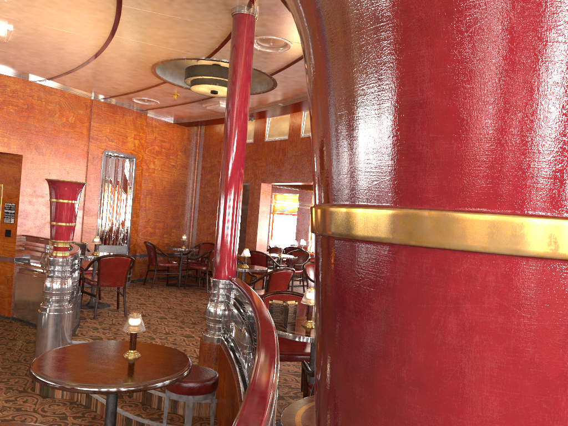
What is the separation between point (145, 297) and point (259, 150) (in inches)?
136

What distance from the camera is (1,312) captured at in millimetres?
7325

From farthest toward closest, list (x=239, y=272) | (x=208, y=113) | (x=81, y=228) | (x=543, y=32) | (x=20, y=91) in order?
(x=239, y=272) > (x=208, y=113) > (x=81, y=228) > (x=20, y=91) > (x=543, y=32)

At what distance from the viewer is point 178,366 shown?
271 cm

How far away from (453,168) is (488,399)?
13 cm

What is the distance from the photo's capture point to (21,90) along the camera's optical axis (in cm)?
721

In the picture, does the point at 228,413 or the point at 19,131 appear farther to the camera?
the point at 19,131

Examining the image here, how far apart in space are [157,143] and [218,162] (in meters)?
1.28

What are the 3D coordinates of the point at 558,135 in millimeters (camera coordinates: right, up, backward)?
(137, 42, -246)

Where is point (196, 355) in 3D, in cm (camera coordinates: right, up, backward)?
(-87, -134, -487)

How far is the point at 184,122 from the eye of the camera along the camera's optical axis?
9.75 metres

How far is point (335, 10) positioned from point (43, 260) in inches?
297

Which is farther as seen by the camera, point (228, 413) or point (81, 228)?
point (81, 228)

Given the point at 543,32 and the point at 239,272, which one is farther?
the point at 239,272

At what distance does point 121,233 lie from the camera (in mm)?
8997

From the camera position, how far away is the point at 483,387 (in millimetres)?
265

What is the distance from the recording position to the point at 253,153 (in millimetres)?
9491

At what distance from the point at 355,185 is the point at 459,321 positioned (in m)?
0.10

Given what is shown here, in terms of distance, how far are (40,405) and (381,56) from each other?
495 centimetres

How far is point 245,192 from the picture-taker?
9651mm

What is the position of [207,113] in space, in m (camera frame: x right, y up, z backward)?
(-1.38, 1.92, -8.89)

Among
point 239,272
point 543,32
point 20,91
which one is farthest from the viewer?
point 239,272

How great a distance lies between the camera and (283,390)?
13.4 feet
